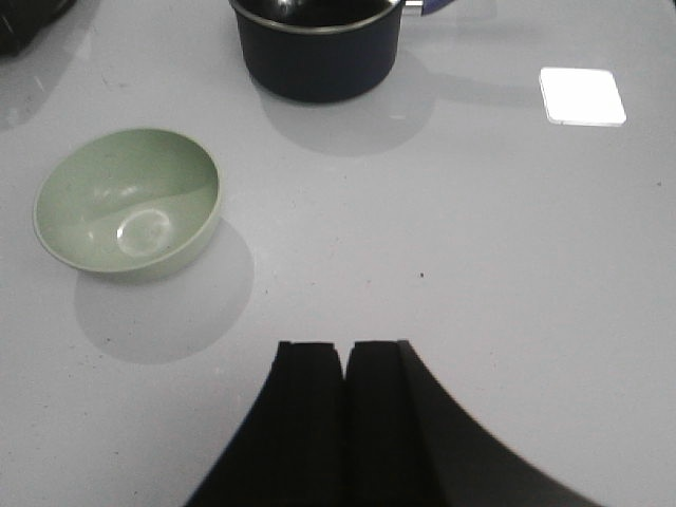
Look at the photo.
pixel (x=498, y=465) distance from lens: 0.08 m
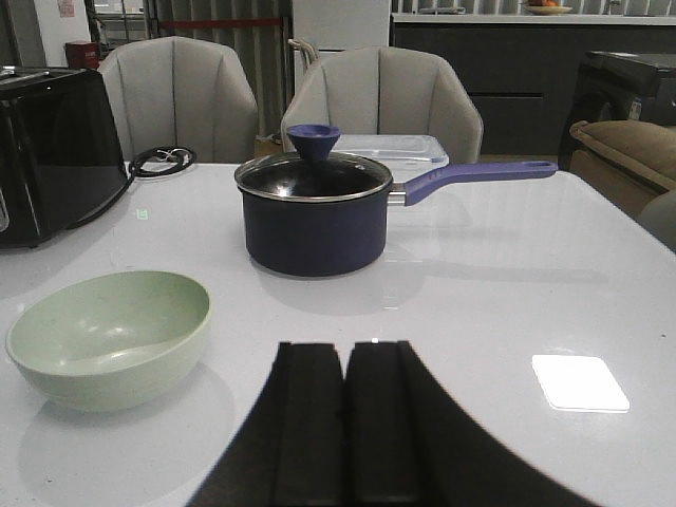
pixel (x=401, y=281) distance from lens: 0.53 m
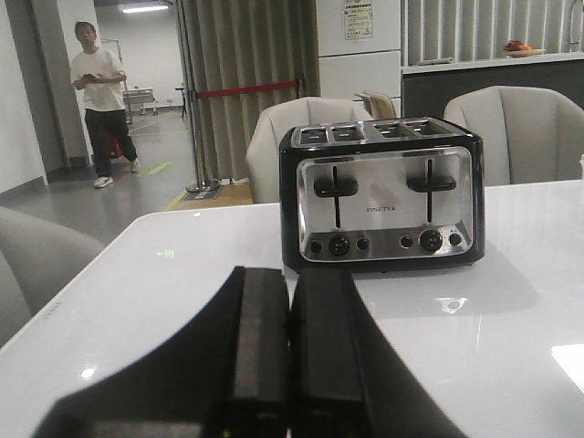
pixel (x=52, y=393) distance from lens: 0.42 m
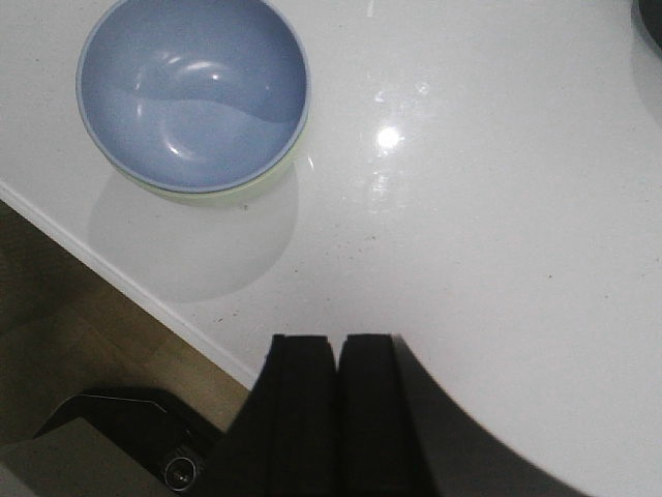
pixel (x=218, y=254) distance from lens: 0.34 m
